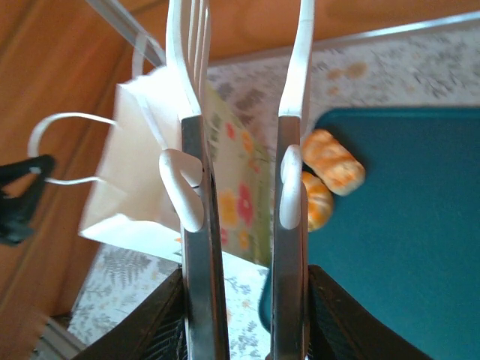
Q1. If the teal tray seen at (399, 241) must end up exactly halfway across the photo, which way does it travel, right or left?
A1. Left

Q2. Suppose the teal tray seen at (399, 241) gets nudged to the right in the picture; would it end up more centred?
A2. No

